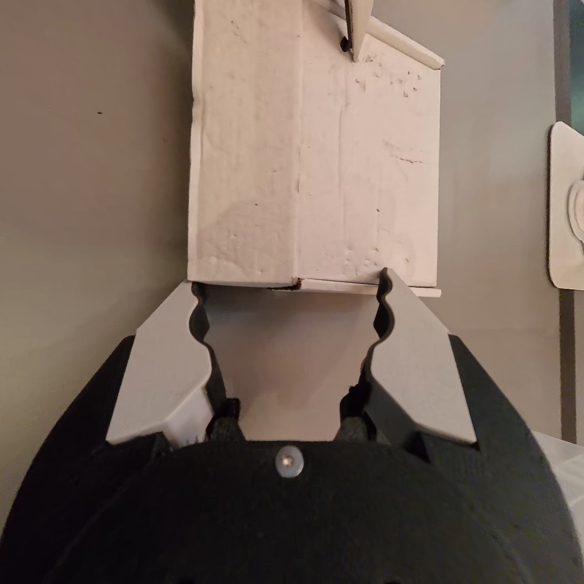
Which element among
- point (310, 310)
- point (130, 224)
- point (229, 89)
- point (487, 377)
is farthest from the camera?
point (310, 310)

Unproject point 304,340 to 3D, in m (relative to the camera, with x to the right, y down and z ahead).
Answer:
(0.009, 0.036, 0.181)

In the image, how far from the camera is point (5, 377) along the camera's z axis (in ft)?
0.38

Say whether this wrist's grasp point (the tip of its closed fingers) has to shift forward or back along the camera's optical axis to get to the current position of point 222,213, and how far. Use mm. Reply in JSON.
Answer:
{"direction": "back", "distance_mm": 40}

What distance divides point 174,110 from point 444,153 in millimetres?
244

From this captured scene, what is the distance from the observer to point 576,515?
17.1cm

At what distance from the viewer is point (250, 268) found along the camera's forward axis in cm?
11.5

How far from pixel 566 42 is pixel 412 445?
2.002ft

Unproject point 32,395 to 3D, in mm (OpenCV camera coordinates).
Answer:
(-127, 51, 119)

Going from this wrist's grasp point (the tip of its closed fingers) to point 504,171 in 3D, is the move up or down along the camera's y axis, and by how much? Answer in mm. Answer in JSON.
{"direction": "up", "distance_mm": 126}

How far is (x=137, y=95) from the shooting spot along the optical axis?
138 mm

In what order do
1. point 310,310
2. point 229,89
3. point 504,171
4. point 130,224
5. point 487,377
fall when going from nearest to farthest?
point 487,377
point 229,89
point 130,224
point 310,310
point 504,171

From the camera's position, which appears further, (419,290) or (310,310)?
(310,310)

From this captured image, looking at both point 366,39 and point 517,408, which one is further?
point 517,408

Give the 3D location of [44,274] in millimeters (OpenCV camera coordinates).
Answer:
(-122, -9, 121)

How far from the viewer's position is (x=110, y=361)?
0.247 feet

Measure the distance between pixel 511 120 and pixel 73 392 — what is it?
1.586 feet

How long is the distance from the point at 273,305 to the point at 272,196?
0.08 meters

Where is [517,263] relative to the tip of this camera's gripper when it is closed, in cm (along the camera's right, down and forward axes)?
(27.4, -2.0, 14.5)

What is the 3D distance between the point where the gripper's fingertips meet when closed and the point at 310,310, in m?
0.04

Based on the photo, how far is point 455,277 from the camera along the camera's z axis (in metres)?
0.25

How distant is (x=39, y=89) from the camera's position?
0.12 meters

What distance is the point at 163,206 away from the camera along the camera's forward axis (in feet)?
0.47

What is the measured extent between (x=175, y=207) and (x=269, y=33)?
9.9 cm

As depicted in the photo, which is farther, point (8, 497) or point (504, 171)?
point (504, 171)

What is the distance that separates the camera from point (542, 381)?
12.61 inches

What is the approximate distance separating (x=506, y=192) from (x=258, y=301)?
32.6cm
